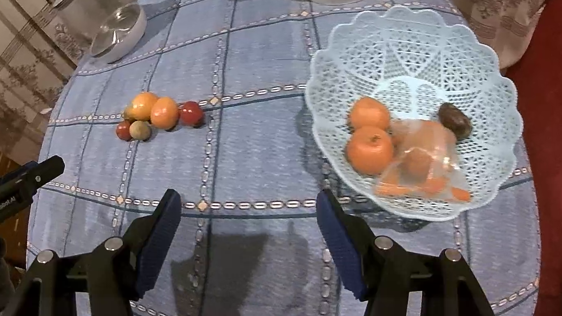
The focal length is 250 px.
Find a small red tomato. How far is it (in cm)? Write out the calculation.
Position in the image: (190, 111)
Opposite edges: (192, 101), (192, 126)
Span in pixels = 126 - 101 = 25 px
Actual span ≈ 3.0 cm
Depth = focal length * actual span / span in pixels = 250 * 3.0 / 25 = 30.0 cm
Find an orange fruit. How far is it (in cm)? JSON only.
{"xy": [368, 150], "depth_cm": 17.5}
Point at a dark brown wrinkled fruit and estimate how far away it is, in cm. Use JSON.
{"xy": [451, 117], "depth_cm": 17.3}
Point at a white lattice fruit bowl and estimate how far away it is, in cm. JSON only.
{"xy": [401, 57], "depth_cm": 23.7}
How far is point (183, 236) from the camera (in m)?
0.24
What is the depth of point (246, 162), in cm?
25.9
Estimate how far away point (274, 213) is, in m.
0.23
